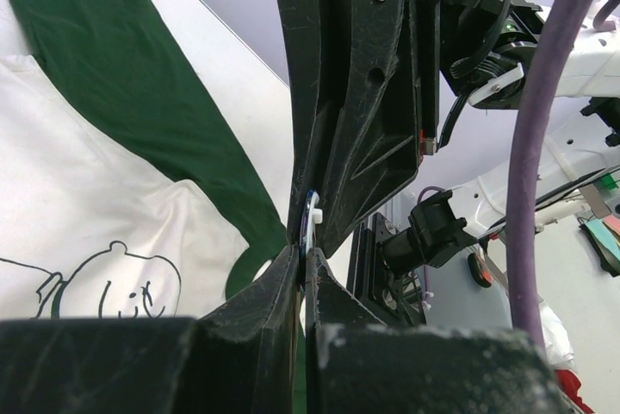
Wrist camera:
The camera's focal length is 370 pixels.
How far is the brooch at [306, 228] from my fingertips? Roughly 1.1 centimeters.
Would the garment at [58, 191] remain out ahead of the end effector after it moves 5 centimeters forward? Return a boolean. True
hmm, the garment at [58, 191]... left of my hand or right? Left.
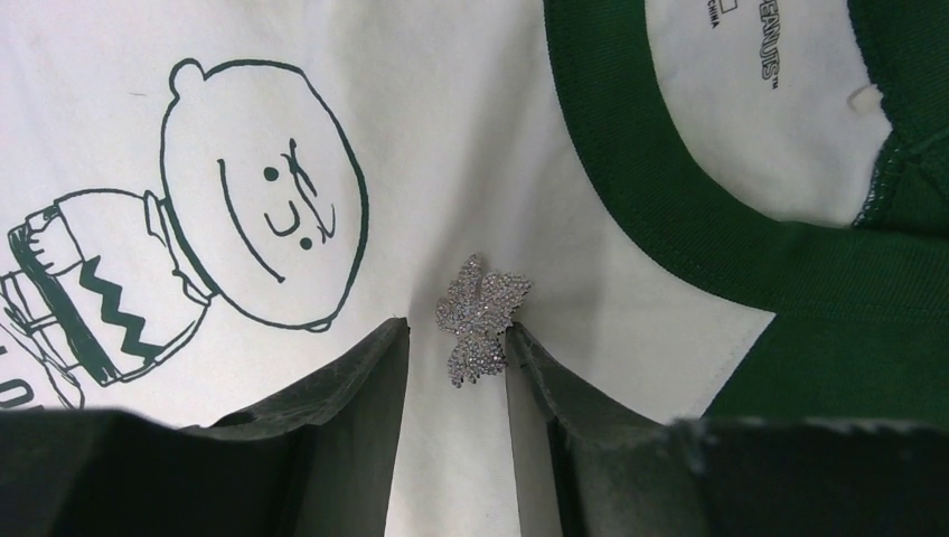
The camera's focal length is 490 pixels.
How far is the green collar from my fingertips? Roughly 7.1 centimeters.
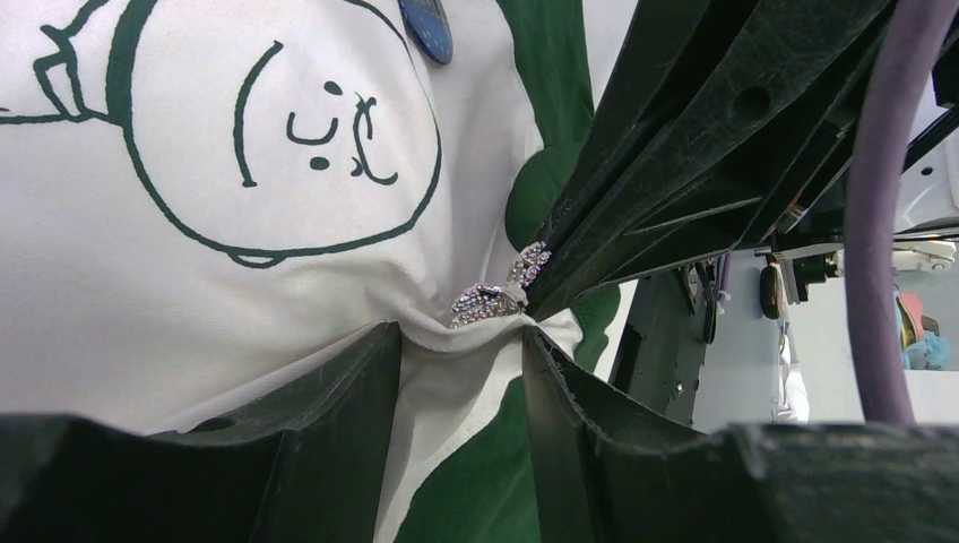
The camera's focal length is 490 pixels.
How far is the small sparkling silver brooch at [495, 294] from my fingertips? Roughly 1.8 centimeters.
